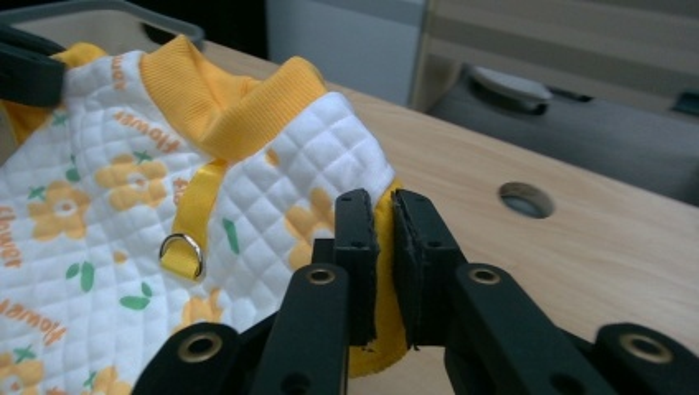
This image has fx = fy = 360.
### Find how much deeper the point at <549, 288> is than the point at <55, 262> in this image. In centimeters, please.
7.8

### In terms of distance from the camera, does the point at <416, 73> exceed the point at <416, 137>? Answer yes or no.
yes

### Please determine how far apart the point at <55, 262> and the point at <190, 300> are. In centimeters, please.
7.2

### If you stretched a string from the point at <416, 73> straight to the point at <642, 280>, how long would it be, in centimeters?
113.4

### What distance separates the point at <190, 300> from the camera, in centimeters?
16.2

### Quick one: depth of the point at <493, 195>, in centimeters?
32.0

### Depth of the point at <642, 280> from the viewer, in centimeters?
25.8

